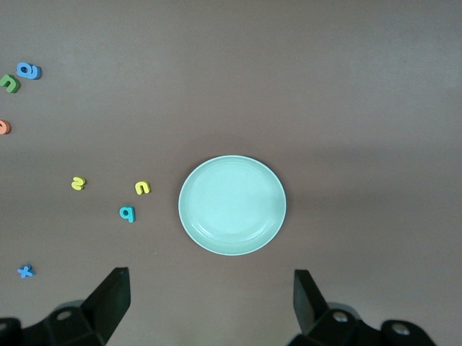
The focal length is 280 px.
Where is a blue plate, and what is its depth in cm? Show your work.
Position in the image: (232, 203)
Endpoints: (178, 205), (285, 205)
Size in the image = 285 − 178 = 107 px
Physical size ≈ 19.8 cm
Distance = focal length × physical size / size in the image = 280 × 19.8 / 107 = 51.8 cm
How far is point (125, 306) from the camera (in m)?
0.14
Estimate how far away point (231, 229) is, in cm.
55.1
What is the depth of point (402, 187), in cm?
53.1
